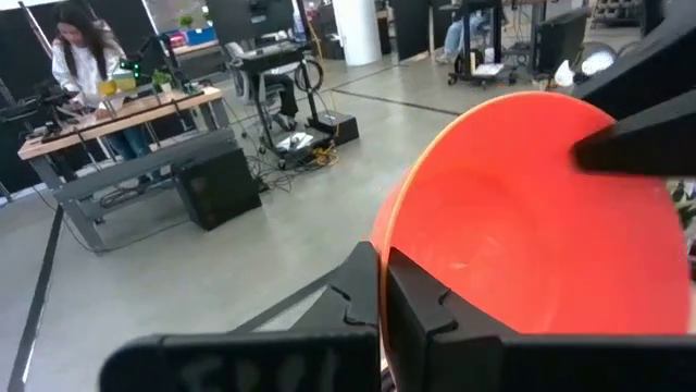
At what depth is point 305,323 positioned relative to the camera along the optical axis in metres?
0.060

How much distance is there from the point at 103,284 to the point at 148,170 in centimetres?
81.1

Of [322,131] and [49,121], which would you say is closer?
[49,121]

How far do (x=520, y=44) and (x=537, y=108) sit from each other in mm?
4324

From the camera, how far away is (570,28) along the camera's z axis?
320.0cm

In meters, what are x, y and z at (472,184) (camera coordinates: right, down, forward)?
(0.049, -0.006, 0.142)

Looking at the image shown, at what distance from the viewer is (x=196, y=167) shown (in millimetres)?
2352

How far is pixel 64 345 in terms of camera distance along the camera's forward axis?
1.816m

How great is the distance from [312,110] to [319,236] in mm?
1553

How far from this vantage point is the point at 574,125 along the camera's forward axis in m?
0.131

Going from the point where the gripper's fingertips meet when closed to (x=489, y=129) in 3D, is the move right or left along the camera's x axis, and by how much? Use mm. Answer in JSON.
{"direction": "right", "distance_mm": 40}

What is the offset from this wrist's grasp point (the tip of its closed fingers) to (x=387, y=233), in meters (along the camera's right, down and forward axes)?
(0.000, -0.010, -0.015)

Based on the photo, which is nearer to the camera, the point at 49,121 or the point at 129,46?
the point at 49,121

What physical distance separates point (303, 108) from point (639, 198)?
12.123 ft

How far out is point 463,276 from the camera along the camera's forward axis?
0.476 feet

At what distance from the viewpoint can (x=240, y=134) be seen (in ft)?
11.293

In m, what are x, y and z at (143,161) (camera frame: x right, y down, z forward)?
(-1.467, -0.265, 2.468)

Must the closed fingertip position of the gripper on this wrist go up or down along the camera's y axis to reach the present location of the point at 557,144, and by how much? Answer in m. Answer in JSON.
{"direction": "up", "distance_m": 0.040}

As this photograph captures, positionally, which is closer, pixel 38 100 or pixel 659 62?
pixel 659 62

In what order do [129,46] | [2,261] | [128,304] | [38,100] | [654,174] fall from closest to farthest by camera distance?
[654,174]
[128,304]
[38,100]
[2,261]
[129,46]

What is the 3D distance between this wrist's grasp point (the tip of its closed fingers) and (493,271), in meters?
0.065

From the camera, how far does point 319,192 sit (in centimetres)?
273.4

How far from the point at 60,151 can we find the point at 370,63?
4.208 meters

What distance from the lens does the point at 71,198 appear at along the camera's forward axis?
234.2cm

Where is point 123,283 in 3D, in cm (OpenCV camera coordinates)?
(-142.3, 52.7, 218.3)

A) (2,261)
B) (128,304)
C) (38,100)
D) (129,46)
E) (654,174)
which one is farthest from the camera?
(129,46)

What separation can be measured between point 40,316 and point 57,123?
4.233 feet
